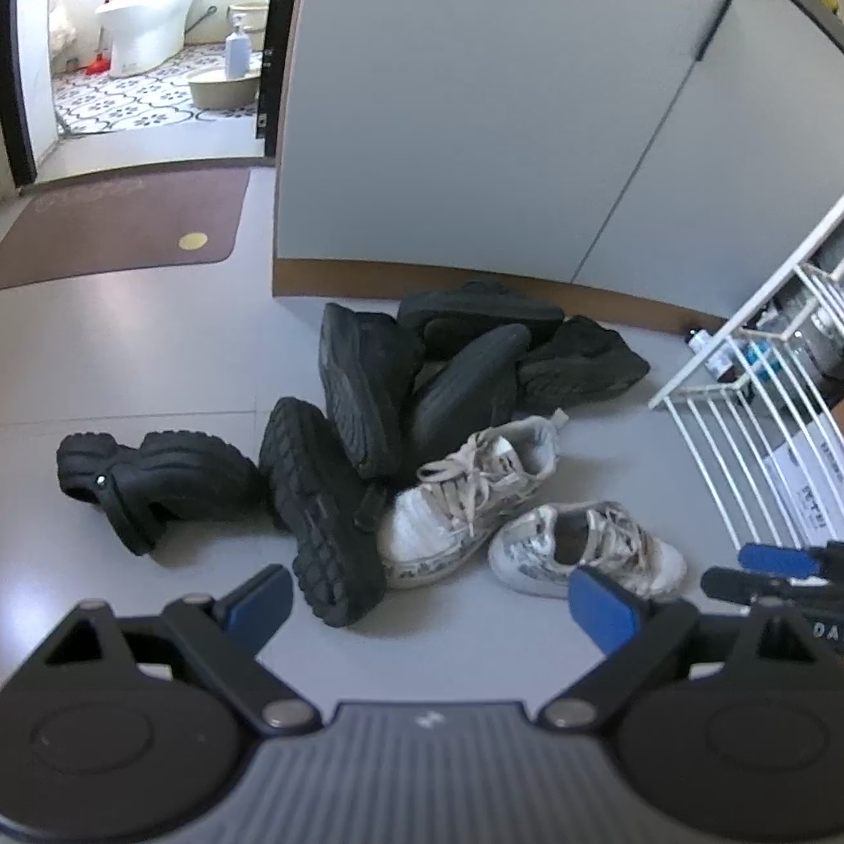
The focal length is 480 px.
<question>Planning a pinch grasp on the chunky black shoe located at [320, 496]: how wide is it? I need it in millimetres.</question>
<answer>100 mm</answer>
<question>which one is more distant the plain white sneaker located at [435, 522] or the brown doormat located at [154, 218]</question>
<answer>The brown doormat</answer>
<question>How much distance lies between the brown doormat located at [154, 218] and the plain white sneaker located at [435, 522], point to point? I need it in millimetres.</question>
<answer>818 mm</answer>
